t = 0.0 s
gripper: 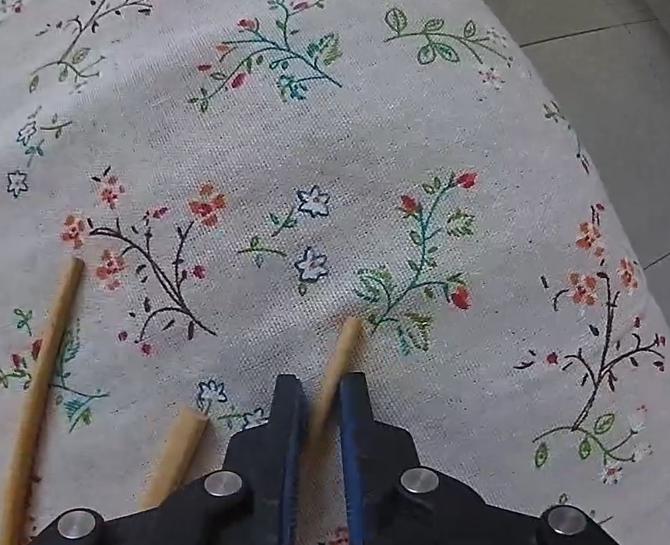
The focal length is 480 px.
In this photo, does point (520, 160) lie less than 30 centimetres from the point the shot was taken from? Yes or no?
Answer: yes
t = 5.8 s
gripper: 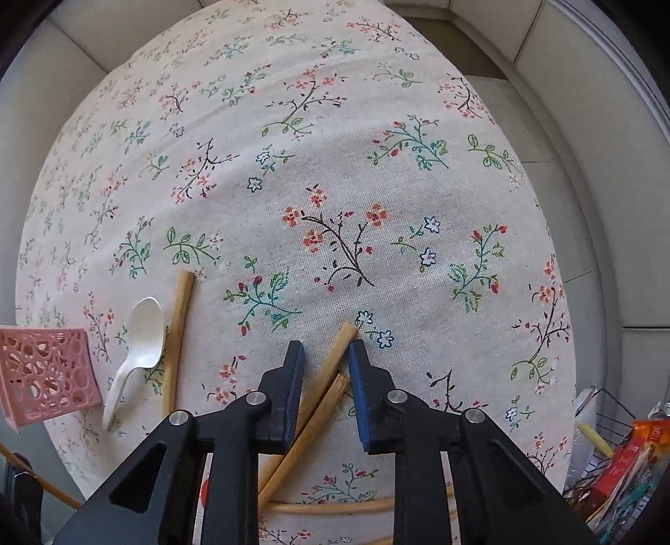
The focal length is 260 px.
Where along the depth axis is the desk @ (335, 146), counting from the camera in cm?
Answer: around 13.6 centimetres
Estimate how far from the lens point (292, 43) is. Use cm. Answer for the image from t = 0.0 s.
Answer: around 14.2 centimetres
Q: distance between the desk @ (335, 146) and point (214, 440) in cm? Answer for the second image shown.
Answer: around 15.2 centimetres
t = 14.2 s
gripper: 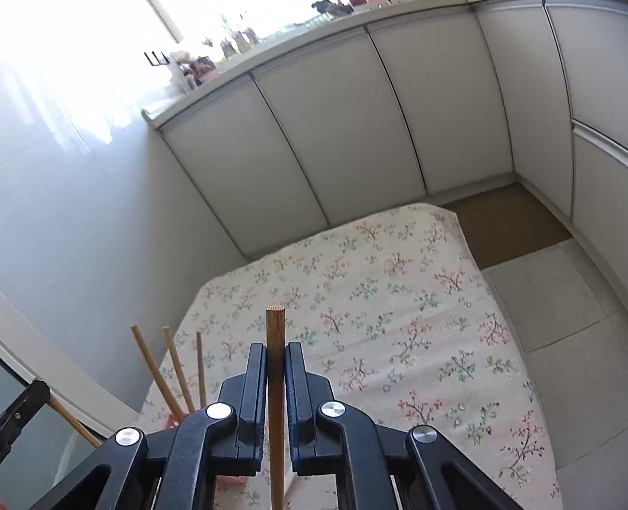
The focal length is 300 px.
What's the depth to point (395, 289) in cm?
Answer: around 47.4 centimetres
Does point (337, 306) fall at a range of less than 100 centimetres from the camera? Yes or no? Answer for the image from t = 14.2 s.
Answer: yes
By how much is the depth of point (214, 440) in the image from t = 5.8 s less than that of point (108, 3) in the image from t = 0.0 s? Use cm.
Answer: 9.1 centimetres
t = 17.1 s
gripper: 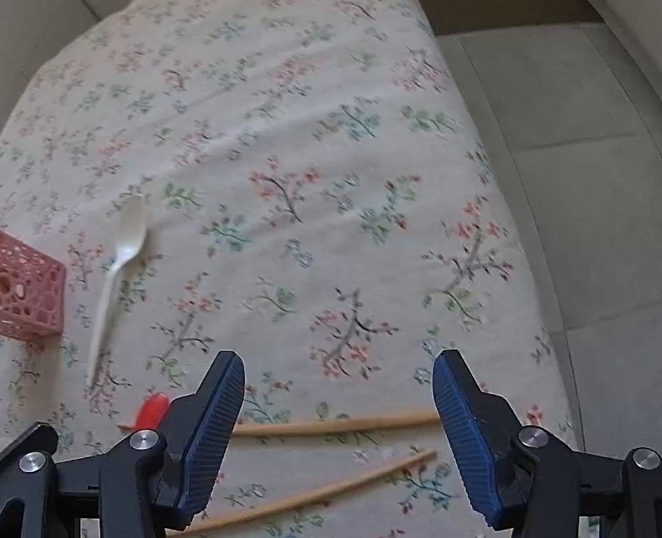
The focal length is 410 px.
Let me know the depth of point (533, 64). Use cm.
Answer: around 64.0 centimetres
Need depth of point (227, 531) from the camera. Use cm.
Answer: around 22.3 centimetres
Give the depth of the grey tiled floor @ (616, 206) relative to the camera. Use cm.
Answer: around 52.3 centimetres
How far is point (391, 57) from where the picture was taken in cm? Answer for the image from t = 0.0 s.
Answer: around 14.1 centimetres
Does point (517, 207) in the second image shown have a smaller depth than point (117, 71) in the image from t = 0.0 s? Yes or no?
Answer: yes
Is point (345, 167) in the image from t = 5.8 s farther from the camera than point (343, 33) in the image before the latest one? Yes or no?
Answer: no
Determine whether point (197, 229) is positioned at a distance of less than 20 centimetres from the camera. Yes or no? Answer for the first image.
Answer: yes
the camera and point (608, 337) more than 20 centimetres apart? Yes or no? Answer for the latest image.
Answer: yes
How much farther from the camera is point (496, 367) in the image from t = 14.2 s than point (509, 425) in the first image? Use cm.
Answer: 17.2 centimetres
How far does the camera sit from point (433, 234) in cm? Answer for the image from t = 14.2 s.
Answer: around 52.6 centimetres
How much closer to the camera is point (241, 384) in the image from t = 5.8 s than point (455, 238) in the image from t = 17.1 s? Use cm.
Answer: 11.5 centimetres
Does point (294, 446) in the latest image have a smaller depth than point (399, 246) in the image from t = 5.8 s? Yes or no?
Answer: no
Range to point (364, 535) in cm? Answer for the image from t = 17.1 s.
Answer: around 20.5 centimetres
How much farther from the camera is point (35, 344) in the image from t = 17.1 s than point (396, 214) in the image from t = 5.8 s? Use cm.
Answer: 18.1 centimetres
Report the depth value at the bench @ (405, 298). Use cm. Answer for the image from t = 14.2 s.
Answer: around 45.0 centimetres
